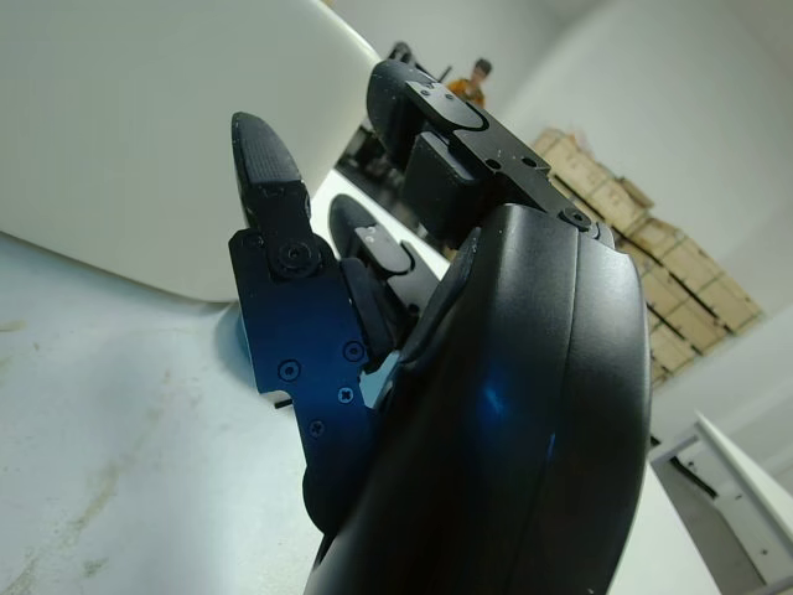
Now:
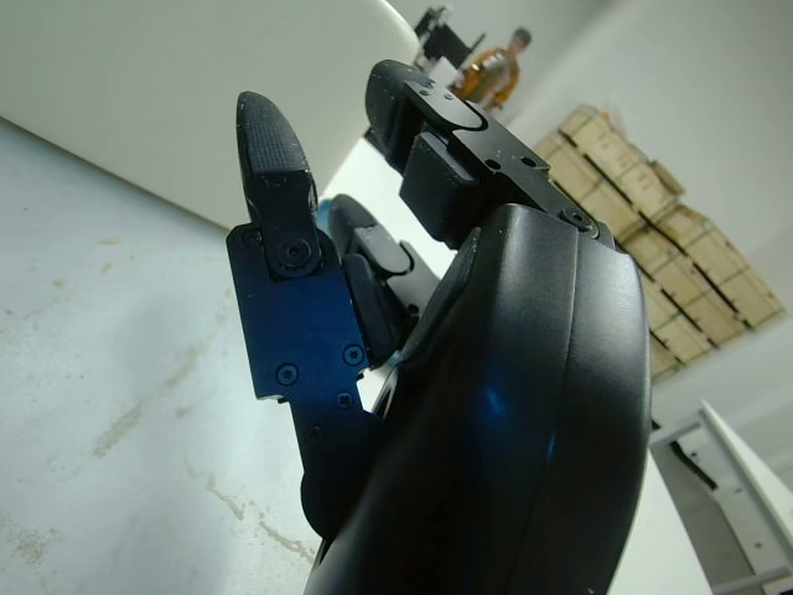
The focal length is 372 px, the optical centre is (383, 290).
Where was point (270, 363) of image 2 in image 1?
on the gripper
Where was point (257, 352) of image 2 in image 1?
on the gripper
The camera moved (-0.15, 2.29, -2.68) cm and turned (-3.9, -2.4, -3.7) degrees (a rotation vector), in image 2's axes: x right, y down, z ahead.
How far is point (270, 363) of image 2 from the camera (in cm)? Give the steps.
Same point in image 1: it moves with the camera, so can't triangulate
Depth ≈ 7.4 cm
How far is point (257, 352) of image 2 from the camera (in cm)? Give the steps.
Same point in image 1: it moves with the camera, so can't triangulate
Depth ≈ 7.4 cm
